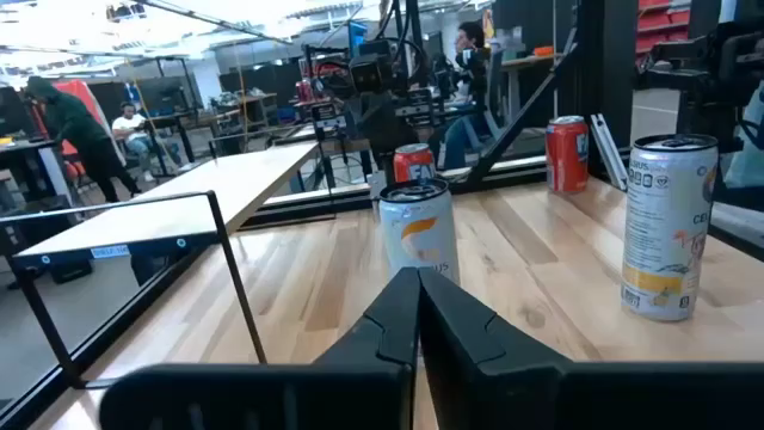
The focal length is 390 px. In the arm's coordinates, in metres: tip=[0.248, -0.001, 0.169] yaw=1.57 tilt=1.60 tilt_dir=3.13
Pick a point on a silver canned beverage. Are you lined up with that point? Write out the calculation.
Silver canned beverage: pixel (675, 159)
Going straight down, the gripper lands: below the image
Error right in the image ≈ 0.207 m
Error up in the image ≈ 0.190 m
Image right, in the arm's axes = (cos(yaw), sin(yaw)) = (cos(1.57), sin(1.57)) = (0.001, 1.000)
Image up, in the arm's axes = (-sin(yaw), cos(yaw)) = (-1.000, 0.001)
Move = error right × image right + error up × image up = 0.207 × (0.001, 1.000) + 0.190 × (-1.000, 0.001) = (-0.190, 0.207) m
Target = tip + move = (0.248, -0.001) + (-0.190, 0.207) = (0.058, 0.206) m
Length of the move = √((-0.190)² + 0.207²) = 0.281 m
Lined up (within 0.02 m)? 0.281 ≥ 0.02, so no
